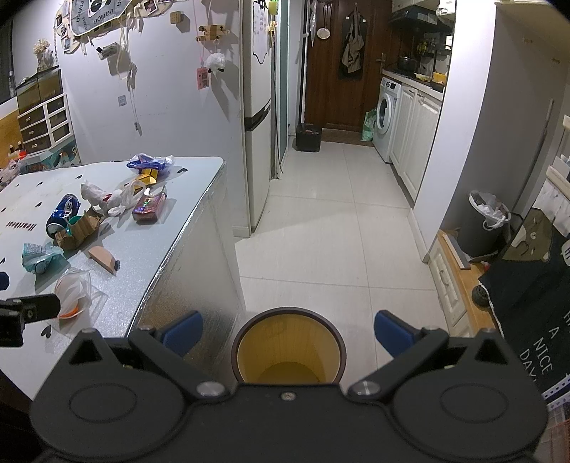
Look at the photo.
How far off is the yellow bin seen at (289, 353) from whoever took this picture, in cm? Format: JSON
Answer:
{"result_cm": 74.3}
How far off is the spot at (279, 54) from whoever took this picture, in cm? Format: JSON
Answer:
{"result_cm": 142.8}
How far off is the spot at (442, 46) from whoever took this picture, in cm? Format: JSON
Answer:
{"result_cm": 163.8}
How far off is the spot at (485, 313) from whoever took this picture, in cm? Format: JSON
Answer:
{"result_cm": 88.5}
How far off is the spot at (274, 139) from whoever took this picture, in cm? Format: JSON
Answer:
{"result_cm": 181.3}
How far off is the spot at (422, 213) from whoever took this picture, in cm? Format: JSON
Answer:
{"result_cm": 155.9}
